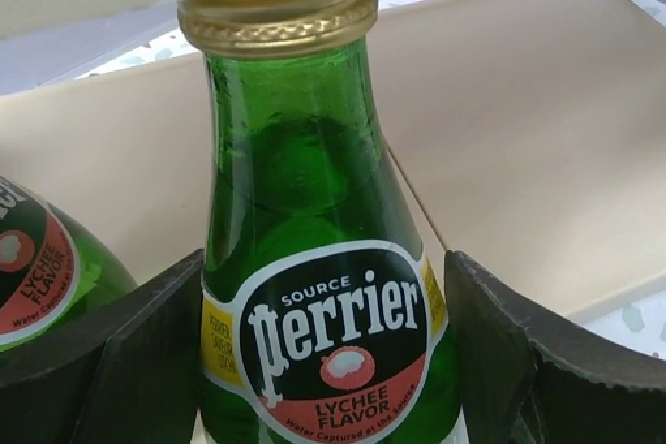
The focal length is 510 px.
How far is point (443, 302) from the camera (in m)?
0.10
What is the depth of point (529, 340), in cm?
8.0
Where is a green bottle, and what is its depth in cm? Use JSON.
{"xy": [330, 386], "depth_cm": 8.9}
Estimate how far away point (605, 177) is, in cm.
27.5
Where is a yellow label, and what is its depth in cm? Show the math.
Position in the image: (217, 320)
Edges: (211, 299), (224, 381)
Size in pixels = √((224 − 211)² + (381 − 299)²) = 83 px
Real size ≈ 1.6 cm
Distance = focal length × real size / size in pixels = 510 × 1.6 / 83 = 9.8 cm
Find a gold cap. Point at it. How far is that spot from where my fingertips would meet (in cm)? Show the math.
Where the fingertips would meet: pixel (332, 262), depth ≈ 14.8 cm
Gold cap: pixel (292, 17), depth ≈ 7.4 cm
Forward = object depth − fingertip depth = 7.4 − 14.8 = -7.4 cm
Right of the fingertips ≈ -0.2 cm
Down from the fingertips ≈ -4.8 cm
Distance = √(forward² + right² + down²) = √((-7.4)² + (-0.2)² + (-4.8)²) = 8.8 cm
